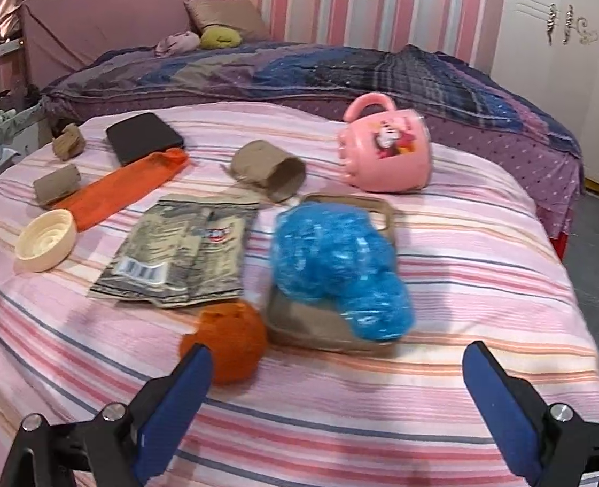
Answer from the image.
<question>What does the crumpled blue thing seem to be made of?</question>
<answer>Thin, shiny plastic</answer>
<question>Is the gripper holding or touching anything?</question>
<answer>No, its jaws are open and there is nothing between them.</answer>
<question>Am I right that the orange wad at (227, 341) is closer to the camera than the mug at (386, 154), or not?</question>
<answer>Yes</answer>
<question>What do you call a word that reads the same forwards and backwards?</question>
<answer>A palindrome</answer>
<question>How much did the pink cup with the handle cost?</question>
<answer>I can't tell its price from the photo.</answer>
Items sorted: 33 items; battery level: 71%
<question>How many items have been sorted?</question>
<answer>33 items</answer>
